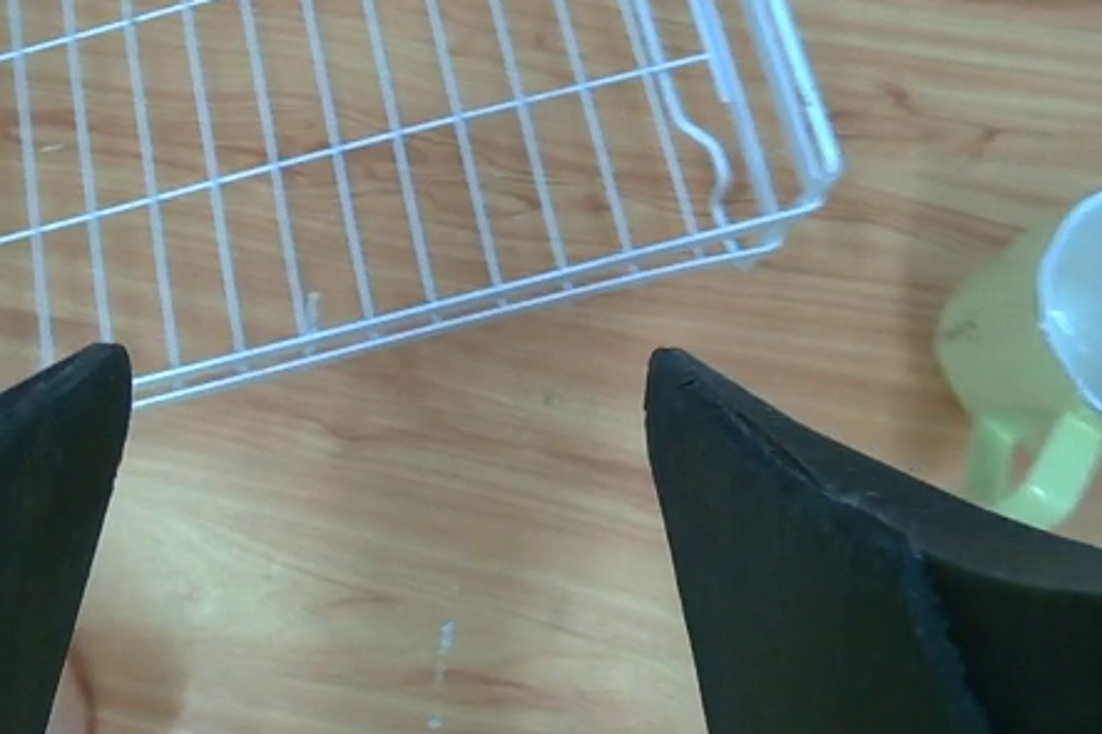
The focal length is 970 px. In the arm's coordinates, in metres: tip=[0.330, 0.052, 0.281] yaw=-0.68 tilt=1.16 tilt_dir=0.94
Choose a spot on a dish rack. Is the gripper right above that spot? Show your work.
Dish rack: pixel (259, 75)
Going straight down, the gripper lands at: (476, 472)
Error right in the image ≈ -0.099 m
Error up in the image ≈ 0.183 m
Image right, in the arm's axes = (cos(yaw), sin(yaw)) = (cos(-0.68), sin(-0.68)) = (0.778, -0.629)
Image up, in the arm's axes = (-sin(yaw), cos(yaw)) = (0.629, 0.778)
Move = error right × image right + error up × image up = -0.099 × (0.778, -0.629) + 0.183 × (0.629, 0.778) = (0.038, 0.205) m
New position = tip + move = (0.330, 0.052) + (0.038, 0.205) = (0.368, 0.257) m
Length of the move = √(0.038² + 0.205²) = 0.208 m
Lined up (within 0.02 m)? 0.208 ≥ 0.02, so no
